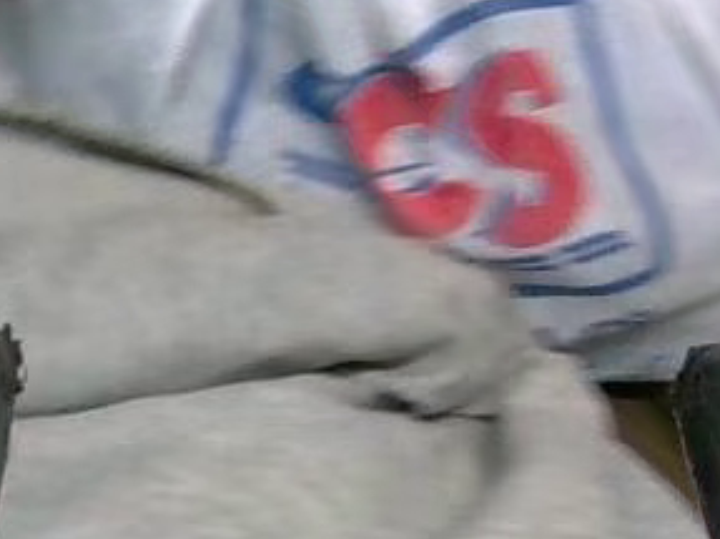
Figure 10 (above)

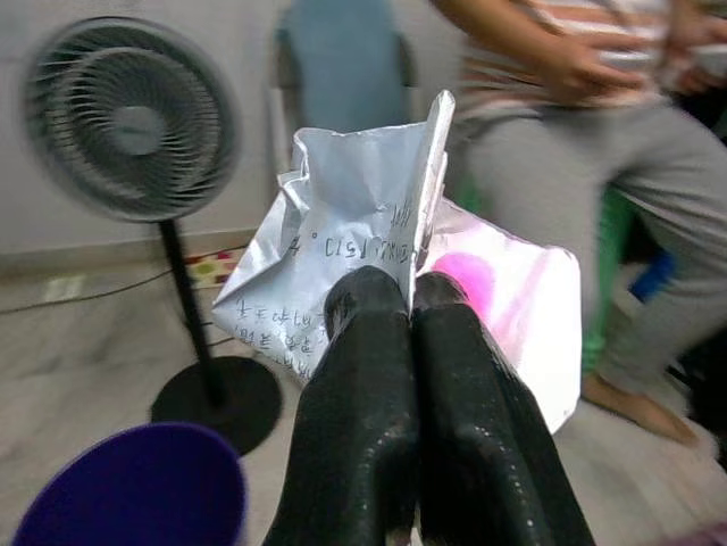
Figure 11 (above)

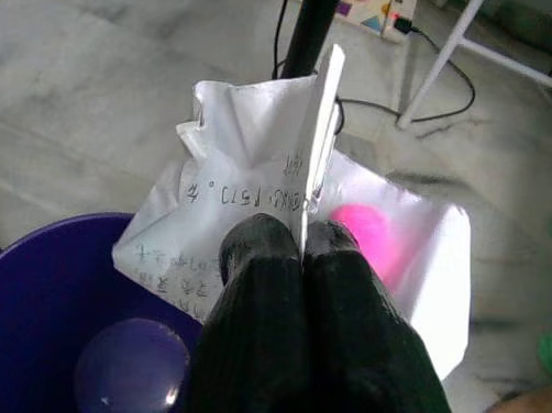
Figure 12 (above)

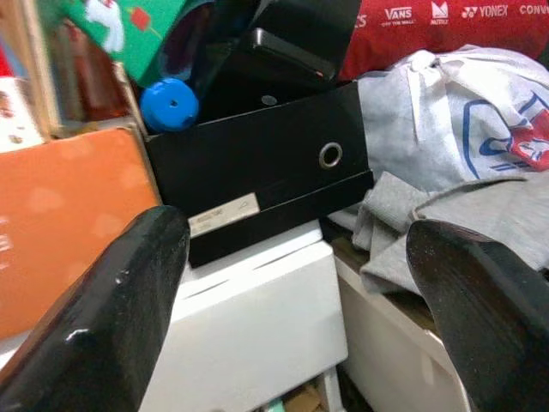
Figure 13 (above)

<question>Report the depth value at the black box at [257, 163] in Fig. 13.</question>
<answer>About 304 millimeters.</answer>
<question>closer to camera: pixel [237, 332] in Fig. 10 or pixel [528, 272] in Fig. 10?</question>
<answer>Pretty sure it's pixel [237, 332] in Fig. 10.</answer>
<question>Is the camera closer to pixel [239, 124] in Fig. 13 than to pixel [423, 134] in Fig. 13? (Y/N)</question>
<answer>Y.</answer>
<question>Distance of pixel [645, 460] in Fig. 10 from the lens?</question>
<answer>I'd estimate 379 millimeters.</answer>
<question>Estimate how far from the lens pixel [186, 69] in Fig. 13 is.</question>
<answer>Roughly 377 millimeters from the viewpoint.</answer>
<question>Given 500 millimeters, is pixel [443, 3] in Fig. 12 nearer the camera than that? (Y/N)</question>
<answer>N.</answer>
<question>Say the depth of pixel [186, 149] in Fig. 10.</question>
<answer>Looks like 332 millimeters.</answer>
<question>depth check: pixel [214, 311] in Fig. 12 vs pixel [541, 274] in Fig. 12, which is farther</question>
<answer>Pixel [541, 274] in Fig. 12 is more distant.</answer>
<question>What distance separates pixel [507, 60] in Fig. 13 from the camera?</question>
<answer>Close to 438 millimeters.</answer>
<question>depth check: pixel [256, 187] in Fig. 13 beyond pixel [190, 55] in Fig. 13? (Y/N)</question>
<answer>N.</answer>
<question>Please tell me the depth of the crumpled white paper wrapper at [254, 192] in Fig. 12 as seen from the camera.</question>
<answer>The crumpled white paper wrapper at [254, 192] in Fig. 12 sits about 128 millimeters away.</answer>
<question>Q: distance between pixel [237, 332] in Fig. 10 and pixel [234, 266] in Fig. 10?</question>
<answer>roughly 24 millimeters</answer>
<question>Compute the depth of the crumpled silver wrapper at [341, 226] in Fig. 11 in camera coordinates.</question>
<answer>Estimated at 129 millimeters.</answer>
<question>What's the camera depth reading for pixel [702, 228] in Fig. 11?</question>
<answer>It's about 821 millimeters away.</answer>
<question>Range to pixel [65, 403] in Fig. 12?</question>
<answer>It's roughly 555 millimeters from the lens.</answer>
